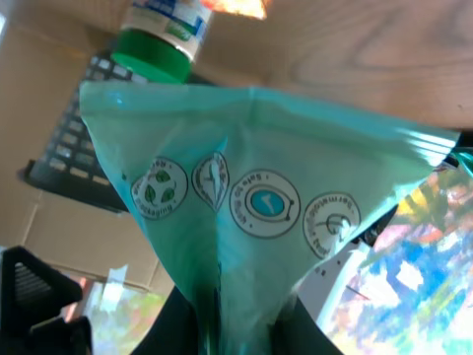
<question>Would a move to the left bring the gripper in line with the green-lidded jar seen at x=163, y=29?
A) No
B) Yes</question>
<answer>B</answer>
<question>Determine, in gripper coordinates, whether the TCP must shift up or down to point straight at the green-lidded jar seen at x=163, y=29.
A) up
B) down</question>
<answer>A</answer>
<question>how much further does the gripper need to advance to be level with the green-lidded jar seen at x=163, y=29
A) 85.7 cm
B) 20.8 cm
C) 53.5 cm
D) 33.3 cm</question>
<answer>B</answer>
